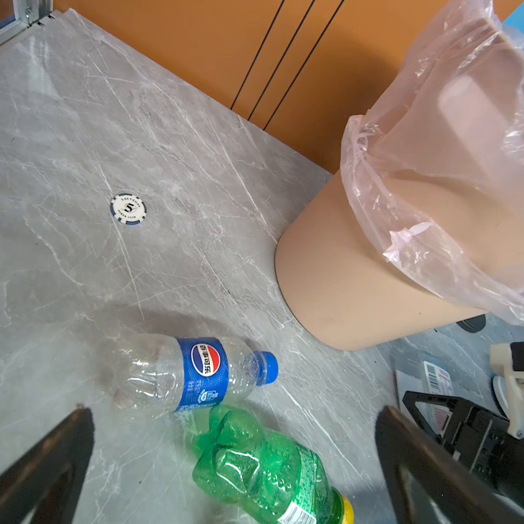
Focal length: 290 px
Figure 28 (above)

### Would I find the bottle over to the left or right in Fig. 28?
left

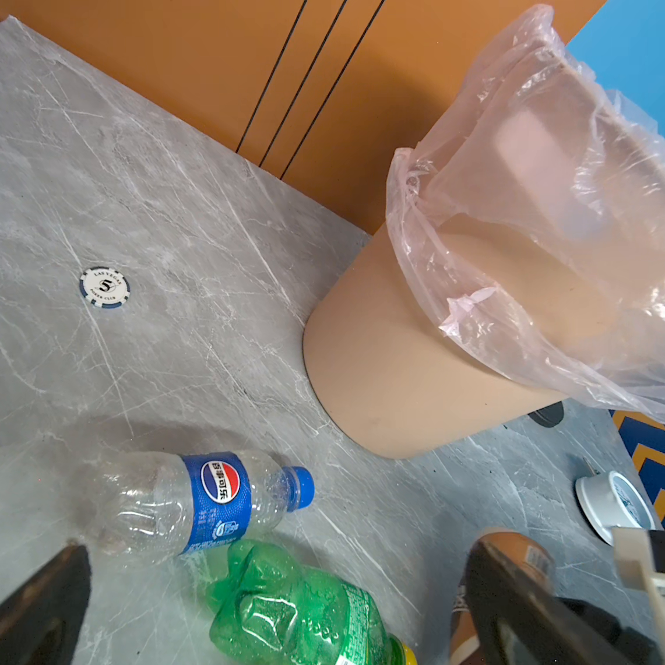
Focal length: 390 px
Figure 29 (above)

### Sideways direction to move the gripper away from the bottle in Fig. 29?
right

